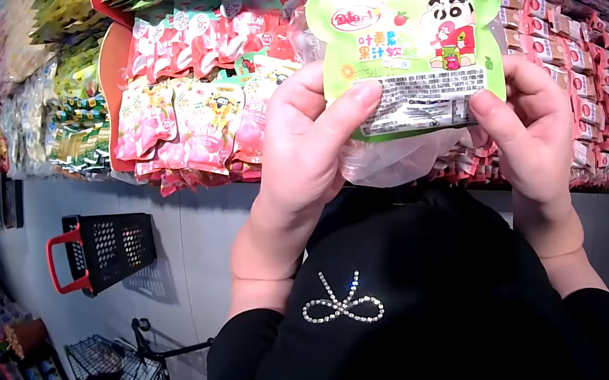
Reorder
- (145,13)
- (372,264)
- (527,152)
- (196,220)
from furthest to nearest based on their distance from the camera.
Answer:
(196,220)
(145,13)
(372,264)
(527,152)

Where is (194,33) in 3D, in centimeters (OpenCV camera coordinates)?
(-15.6, -20.3, 32.5)

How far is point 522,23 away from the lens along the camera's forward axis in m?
0.24

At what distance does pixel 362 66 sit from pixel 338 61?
0.54 inches

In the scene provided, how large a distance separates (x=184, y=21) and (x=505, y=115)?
1.283 ft

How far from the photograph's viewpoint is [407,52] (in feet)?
0.39

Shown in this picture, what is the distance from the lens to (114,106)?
0.37 meters

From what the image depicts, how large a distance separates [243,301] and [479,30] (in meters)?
0.30

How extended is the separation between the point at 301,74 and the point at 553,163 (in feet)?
0.49

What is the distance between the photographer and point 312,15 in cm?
12.9

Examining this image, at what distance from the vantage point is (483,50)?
0.11m

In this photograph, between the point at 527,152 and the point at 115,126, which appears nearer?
the point at 527,152

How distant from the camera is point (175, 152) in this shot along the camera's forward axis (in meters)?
0.37

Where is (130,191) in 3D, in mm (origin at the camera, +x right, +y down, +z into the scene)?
(-1229, 20, 1756)

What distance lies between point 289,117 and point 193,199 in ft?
5.31

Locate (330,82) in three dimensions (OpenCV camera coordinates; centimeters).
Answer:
(1.3, -5.7, 14.6)

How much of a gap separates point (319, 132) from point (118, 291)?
8.352 ft

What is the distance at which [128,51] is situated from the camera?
35.0 cm

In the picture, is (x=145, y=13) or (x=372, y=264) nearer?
(x=372, y=264)

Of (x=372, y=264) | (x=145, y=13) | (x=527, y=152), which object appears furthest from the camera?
(x=145, y=13)

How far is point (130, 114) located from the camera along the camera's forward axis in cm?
37.6

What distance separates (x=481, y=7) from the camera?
101 millimetres

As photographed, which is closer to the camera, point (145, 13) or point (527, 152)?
point (527, 152)
